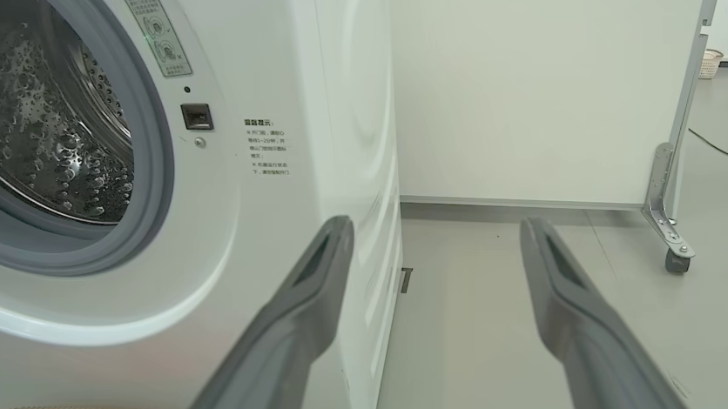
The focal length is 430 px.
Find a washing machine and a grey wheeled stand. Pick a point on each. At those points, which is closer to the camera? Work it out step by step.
Washing machine: pixel (131, 122), depth ≈ 32.9 cm
Grey wheeled stand: pixel (677, 263), depth ≈ 87.3 cm
Depths: 32.9 < 87.3
Answer: washing machine
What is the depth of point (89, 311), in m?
0.435
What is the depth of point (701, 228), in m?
1.053
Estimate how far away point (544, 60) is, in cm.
85.9
